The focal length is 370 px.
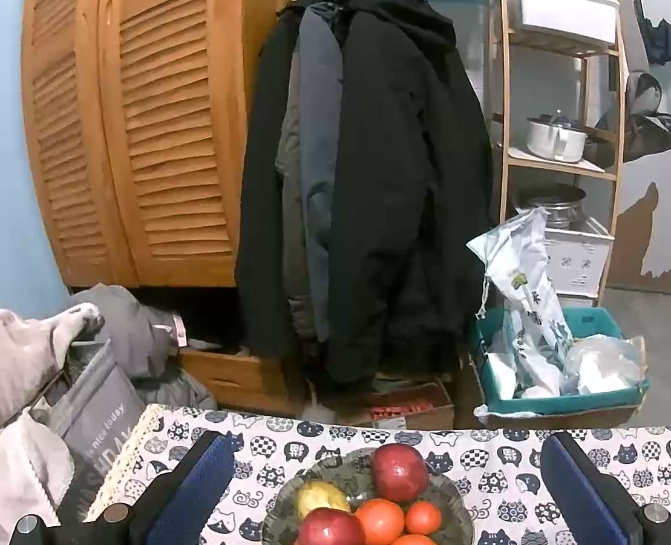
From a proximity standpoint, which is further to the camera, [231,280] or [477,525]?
[231,280]

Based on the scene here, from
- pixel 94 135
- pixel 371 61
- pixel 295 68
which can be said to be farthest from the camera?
pixel 94 135

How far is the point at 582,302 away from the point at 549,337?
11.11 inches

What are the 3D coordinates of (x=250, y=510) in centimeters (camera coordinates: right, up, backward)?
(-12.5, -31.1, -41.5)

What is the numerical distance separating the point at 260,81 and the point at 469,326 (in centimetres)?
62.9

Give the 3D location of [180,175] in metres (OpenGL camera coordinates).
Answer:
(-0.333, 0.213, -0.728)

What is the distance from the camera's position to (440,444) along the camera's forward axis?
0.462 metres

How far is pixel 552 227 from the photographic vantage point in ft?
2.670

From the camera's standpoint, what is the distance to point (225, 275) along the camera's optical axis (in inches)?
31.82

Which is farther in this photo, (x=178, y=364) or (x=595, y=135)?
(x=178, y=364)

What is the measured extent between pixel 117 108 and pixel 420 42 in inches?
25.54

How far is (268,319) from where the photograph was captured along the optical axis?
0.719 m

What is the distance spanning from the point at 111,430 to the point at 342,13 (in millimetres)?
827

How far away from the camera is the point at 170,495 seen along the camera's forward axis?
0.239 feet

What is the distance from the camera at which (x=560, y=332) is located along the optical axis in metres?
0.658

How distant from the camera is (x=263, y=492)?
17.29 inches

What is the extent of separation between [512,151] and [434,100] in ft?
1.160

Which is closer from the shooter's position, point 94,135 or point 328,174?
point 328,174

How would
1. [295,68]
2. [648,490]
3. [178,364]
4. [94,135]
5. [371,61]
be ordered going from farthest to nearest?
[178,364] > [94,135] > [295,68] > [371,61] > [648,490]

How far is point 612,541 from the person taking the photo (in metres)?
0.046

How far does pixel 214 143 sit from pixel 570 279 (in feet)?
2.747

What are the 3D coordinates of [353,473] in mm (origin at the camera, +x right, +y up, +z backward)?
(18, -270, -449)

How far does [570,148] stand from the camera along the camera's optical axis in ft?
2.282
